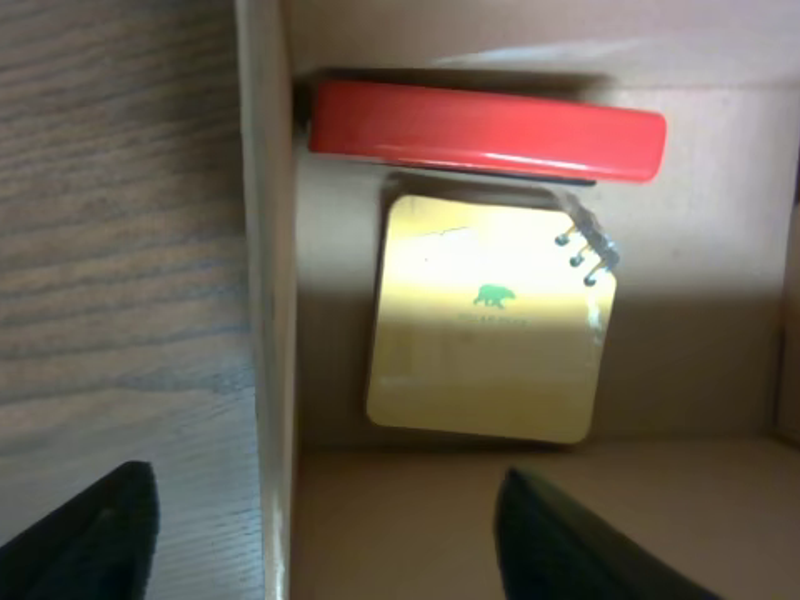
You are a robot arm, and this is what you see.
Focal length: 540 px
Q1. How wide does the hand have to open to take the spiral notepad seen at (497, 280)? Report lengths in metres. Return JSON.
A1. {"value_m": 0.081}

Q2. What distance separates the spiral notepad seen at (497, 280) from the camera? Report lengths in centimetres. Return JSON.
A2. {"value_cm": 18.9}

